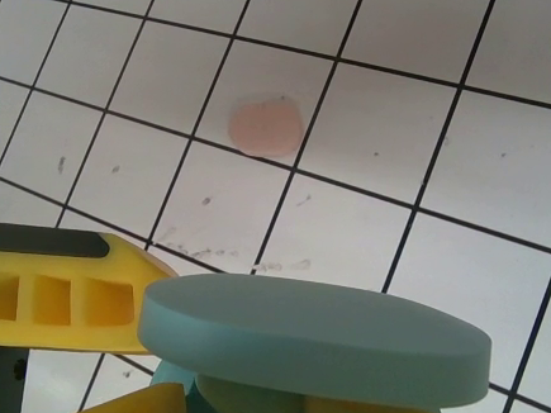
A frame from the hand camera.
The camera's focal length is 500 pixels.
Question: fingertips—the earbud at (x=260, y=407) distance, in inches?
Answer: Approximately 0.3 in.

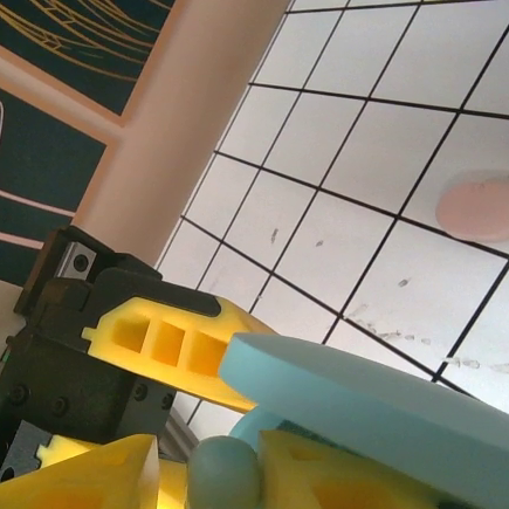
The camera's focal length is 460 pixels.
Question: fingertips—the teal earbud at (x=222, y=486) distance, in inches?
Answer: Approximately 0.5 in.

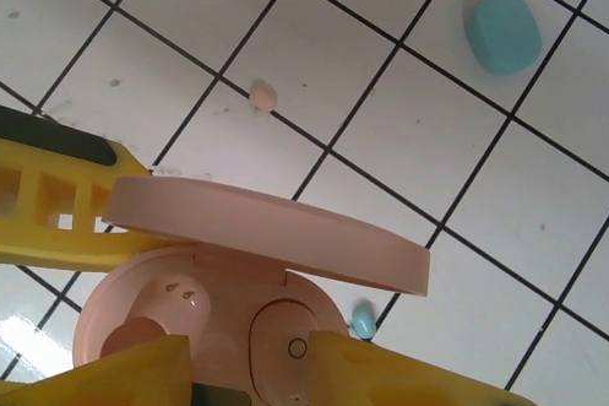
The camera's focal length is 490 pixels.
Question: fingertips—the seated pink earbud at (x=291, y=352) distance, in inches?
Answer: Approximately 0.4 in.

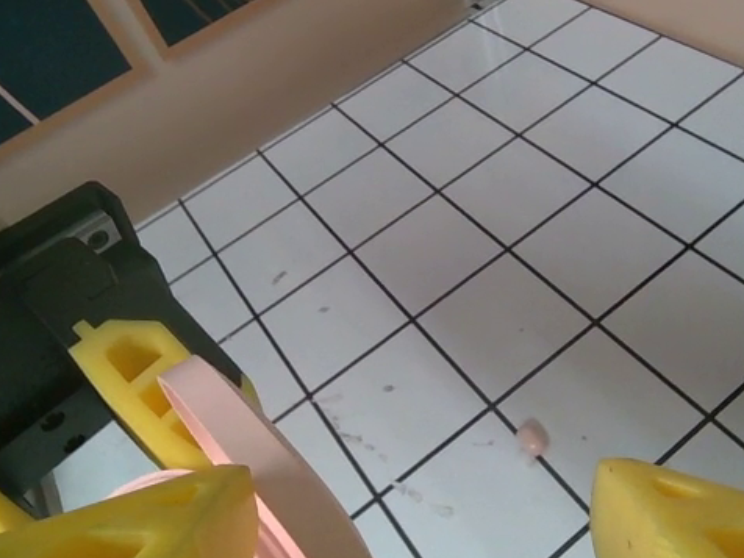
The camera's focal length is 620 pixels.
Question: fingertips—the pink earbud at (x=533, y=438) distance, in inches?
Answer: Approximately 13.3 in.

